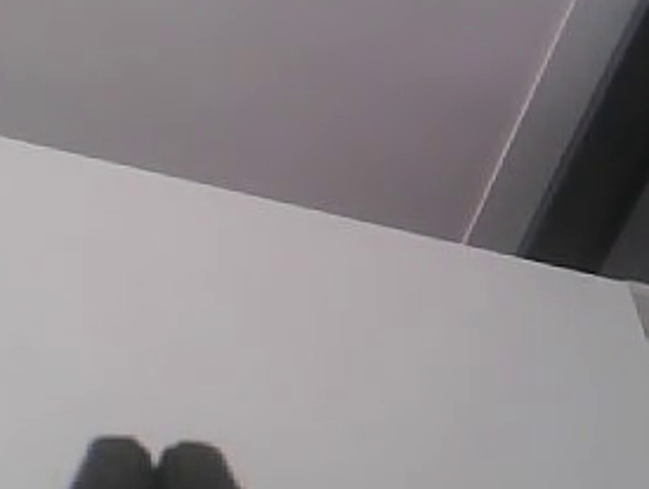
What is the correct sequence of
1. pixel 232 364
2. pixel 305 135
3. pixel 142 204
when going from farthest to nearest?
pixel 305 135 → pixel 142 204 → pixel 232 364

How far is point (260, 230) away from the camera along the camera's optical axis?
2.266 feet

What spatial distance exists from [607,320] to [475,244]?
54.2 centimetres

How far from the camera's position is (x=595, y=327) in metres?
0.70

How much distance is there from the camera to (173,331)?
1.961 feet

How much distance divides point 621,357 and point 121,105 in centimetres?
63.4

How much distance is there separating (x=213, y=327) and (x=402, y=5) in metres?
0.57

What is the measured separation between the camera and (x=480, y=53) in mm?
1126

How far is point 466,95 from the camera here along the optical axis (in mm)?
1151

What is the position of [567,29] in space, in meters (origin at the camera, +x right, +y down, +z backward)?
(0.219, -0.197, -1.111)

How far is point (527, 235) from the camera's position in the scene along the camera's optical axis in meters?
1.24

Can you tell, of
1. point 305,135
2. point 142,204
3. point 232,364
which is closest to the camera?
point 232,364

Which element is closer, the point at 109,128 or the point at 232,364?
the point at 232,364

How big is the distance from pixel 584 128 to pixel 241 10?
1.137ft

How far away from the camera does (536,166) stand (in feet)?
3.92

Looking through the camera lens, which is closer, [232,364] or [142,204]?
[232,364]

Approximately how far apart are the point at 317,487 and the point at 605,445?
16.4 cm

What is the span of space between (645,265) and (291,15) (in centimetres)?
41.3

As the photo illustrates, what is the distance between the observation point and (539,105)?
1.16 metres

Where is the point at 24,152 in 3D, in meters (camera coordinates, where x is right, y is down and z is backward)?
(-0.182, -0.056, -0.691)

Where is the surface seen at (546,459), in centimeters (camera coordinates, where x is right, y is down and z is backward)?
(10.7, 10.5, -59.9)

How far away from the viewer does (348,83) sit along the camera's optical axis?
3.741 ft

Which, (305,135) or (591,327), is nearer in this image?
(591,327)
